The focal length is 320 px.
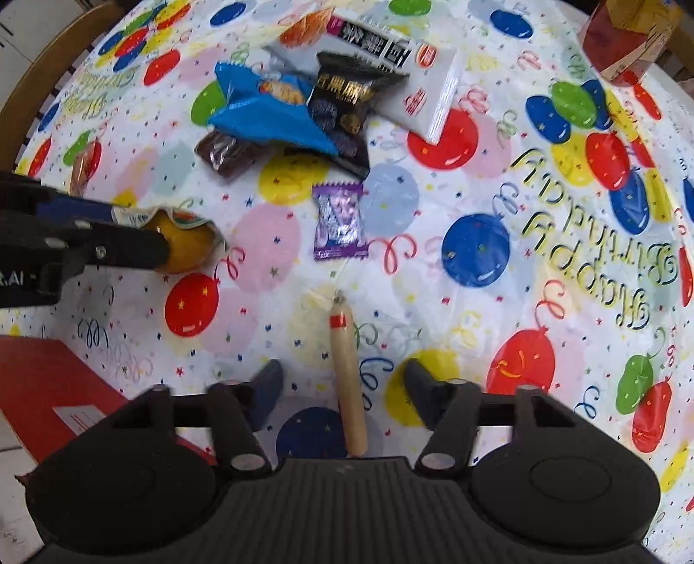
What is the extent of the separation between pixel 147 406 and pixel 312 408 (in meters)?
0.109

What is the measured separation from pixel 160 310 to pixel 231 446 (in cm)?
15.6

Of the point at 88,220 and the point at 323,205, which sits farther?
the point at 323,205

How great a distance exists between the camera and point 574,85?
6.97 inches

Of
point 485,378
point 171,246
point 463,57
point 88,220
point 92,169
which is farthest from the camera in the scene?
point 92,169

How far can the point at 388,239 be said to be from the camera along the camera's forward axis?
0.175 m

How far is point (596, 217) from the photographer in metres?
0.163

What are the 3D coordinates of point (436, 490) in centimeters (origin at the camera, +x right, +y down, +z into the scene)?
(1.6, 3.4, 4.6)

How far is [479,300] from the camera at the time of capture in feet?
0.542

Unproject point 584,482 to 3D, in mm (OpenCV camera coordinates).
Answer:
(44, 36, 39)

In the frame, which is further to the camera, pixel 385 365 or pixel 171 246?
pixel 385 365

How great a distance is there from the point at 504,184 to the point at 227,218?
17.1 cm

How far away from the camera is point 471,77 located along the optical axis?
0.186m

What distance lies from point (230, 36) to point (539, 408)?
1.114 ft

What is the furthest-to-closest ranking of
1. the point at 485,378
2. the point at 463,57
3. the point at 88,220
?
1. the point at 463,57
2. the point at 485,378
3. the point at 88,220

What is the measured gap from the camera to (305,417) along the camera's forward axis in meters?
0.167

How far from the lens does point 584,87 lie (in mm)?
174

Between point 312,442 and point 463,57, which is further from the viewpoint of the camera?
point 463,57

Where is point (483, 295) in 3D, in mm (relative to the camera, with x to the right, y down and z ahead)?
(76, 3, 165)

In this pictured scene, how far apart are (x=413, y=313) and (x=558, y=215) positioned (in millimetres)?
113

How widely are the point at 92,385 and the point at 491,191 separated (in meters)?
0.304

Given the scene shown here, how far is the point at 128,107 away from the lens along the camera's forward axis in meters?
0.215

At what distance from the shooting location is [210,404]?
3.02 inches
